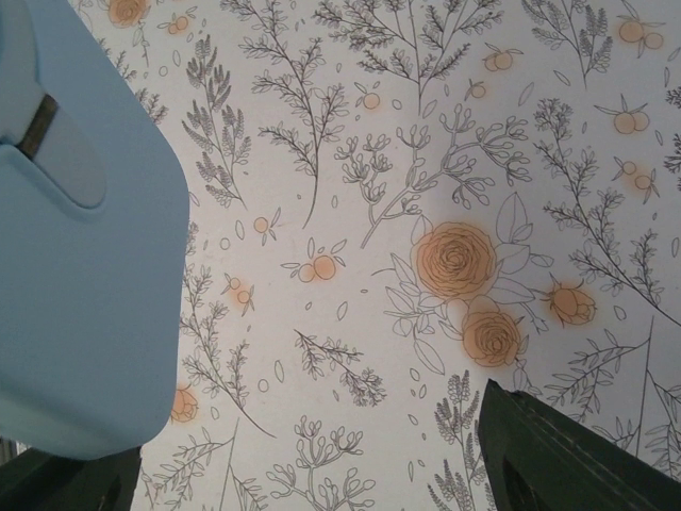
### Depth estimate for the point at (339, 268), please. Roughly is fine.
About 0.24 m.

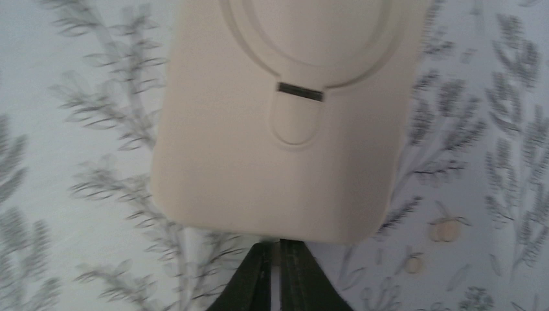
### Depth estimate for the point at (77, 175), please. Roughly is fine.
About 0.08 m.

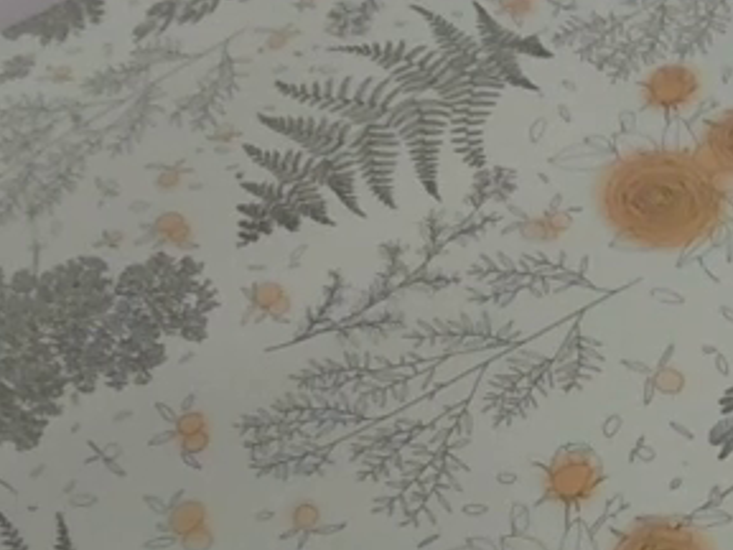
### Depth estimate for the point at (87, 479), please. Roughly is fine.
About 0.40 m.

